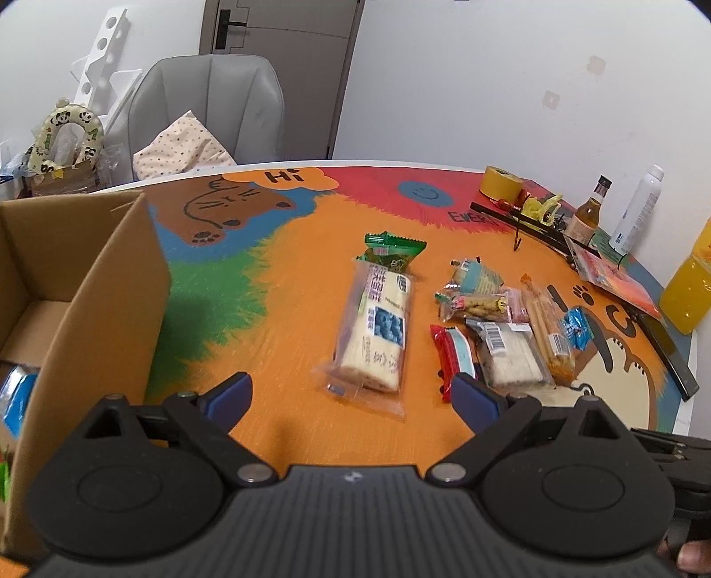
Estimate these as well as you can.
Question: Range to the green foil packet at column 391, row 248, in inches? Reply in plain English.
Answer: Relative to the camera, the green foil packet at column 391, row 248 sits at a depth of 11.4 in.

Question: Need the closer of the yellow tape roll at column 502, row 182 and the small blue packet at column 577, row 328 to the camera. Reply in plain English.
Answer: Between the yellow tape roll at column 502, row 182 and the small blue packet at column 577, row 328, the one more in the foreground is the small blue packet.

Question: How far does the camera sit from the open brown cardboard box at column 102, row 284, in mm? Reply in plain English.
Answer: The open brown cardboard box at column 102, row 284 lies at roughly 120 mm from the camera.

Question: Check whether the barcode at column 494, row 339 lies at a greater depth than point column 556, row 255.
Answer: No.

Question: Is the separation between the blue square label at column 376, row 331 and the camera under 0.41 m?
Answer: Yes.

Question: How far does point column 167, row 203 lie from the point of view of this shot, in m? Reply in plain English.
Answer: The estimated depth of point column 167, row 203 from the camera is 0.353 m.

